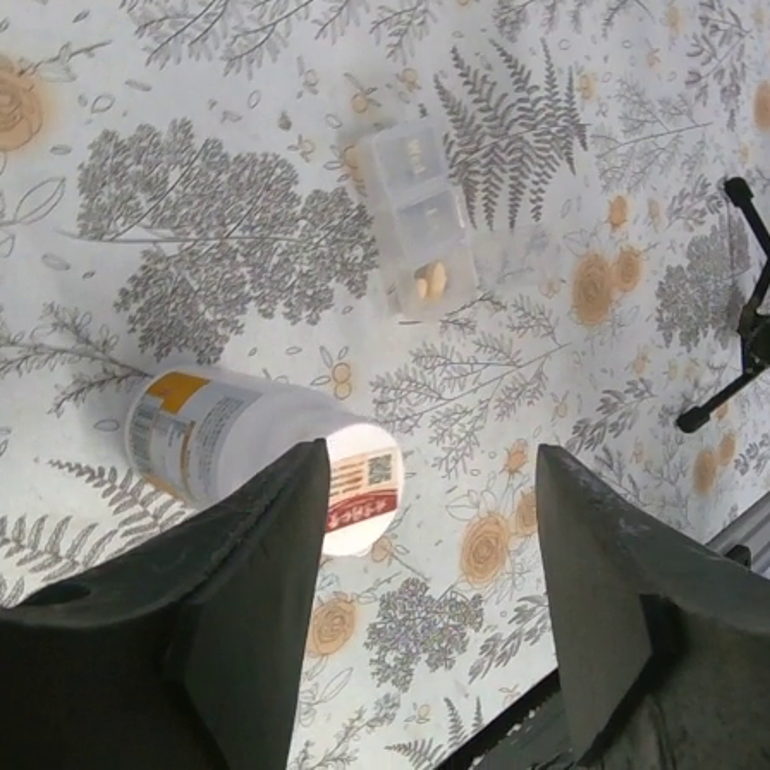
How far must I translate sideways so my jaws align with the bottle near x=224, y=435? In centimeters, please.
I'd say 6.1 centimeters left.
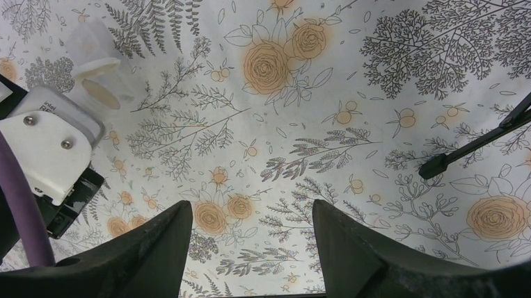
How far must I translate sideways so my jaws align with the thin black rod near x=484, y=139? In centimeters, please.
I'd say 15.0 centimeters right.
